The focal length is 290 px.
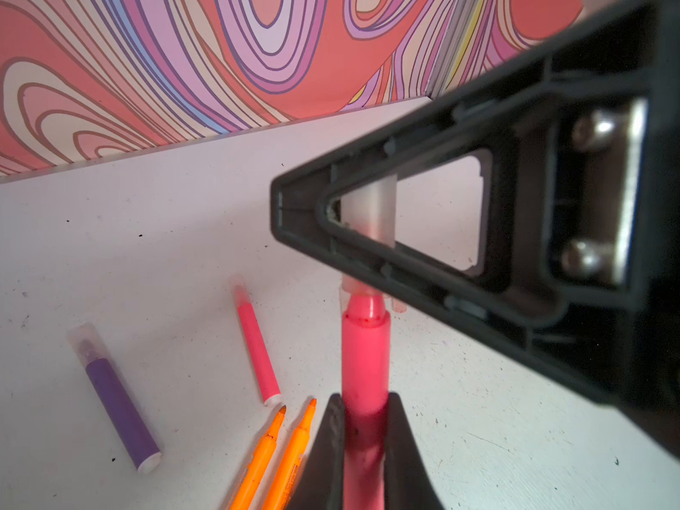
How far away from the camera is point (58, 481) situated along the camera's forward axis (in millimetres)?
222

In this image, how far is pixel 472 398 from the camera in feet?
0.968

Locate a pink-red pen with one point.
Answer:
(365, 352)

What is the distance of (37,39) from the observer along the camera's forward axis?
33.4 centimetres

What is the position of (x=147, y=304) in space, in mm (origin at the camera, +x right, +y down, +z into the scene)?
(-193, 46, 305)

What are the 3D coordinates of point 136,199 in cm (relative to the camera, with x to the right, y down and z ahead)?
(-25.5, -6.6, 38.0)

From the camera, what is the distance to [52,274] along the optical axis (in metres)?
0.310

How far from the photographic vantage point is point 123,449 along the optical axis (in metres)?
0.237

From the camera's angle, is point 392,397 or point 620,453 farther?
point 620,453

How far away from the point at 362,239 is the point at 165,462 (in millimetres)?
267

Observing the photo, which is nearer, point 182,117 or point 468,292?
point 468,292

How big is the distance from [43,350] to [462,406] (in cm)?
39.0

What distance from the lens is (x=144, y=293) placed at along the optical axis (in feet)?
1.020

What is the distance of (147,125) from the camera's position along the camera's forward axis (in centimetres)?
44.4

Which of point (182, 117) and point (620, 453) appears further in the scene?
point (182, 117)

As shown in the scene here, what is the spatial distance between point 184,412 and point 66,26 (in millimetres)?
412

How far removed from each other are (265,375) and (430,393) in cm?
16.7

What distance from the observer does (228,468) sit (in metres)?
0.238
